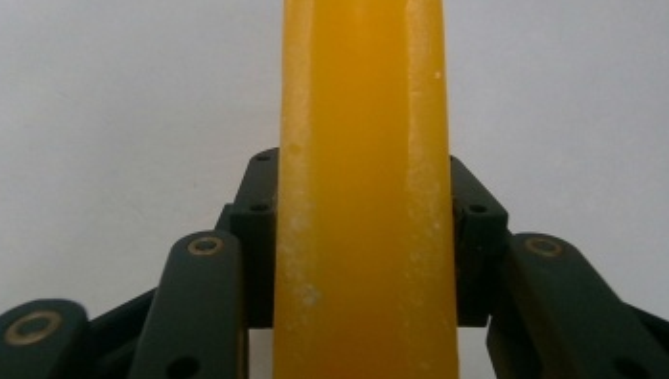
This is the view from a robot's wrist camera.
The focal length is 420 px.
Point to an orange block. Answer 'not visible' if you can't see it.
[363, 192]
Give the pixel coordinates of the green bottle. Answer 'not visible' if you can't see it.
not visible
Compute the depth of point [656, 104] in camera coordinates. I need it in millimetres. Number only.
169
